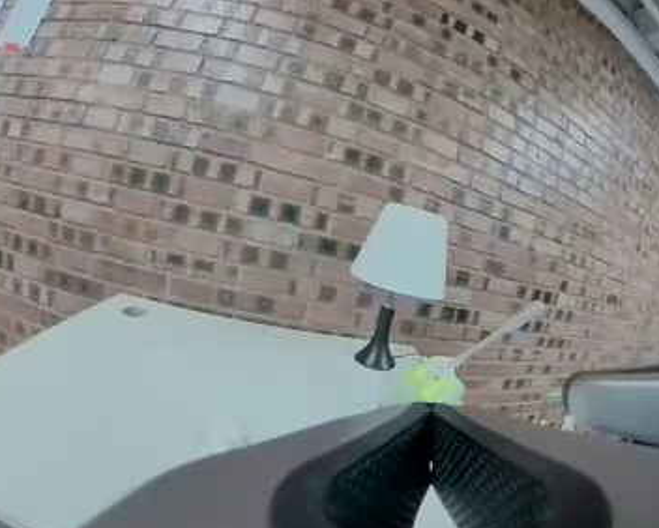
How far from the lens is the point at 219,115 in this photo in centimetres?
68.4

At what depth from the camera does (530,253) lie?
0.798 metres

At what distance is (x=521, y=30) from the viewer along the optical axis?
26.73 inches

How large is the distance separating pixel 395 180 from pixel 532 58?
729 millimetres

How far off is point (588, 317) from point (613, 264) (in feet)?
0.931

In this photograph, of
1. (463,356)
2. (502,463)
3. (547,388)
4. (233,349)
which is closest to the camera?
(502,463)

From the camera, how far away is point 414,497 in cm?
8.4

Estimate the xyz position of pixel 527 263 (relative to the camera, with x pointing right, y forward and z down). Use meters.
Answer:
(0.664, 0.802, -0.003)

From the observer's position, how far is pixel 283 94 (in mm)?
686

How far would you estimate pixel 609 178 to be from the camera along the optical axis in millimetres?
783

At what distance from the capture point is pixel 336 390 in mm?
494

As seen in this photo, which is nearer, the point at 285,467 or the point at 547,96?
the point at 285,467

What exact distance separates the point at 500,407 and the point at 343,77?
49.24 inches

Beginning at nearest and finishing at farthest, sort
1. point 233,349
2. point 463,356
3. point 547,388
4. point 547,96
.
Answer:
point 463,356 < point 233,349 < point 547,96 < point 547,388

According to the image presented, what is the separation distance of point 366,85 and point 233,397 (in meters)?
0.768

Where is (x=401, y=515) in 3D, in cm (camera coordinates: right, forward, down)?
(1.8, 7.6, 8.6)

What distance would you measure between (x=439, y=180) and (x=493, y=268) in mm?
339

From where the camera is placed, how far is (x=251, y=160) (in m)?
0.706

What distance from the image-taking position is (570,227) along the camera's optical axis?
799 mm

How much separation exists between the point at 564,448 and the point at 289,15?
958 millimetres

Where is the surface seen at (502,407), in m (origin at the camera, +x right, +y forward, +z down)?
(0.637, 0.884, 0.578)

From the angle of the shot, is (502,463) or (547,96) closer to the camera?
(502,463)

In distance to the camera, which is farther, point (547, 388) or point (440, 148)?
point (547, 388)
